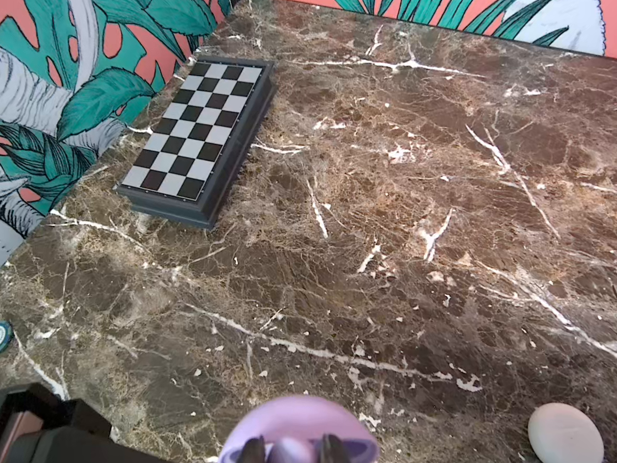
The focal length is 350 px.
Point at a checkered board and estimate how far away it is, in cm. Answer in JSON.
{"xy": [182, 174], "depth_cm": 44.0}
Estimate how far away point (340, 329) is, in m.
0.362
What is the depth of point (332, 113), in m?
0.500
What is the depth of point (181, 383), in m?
0.362
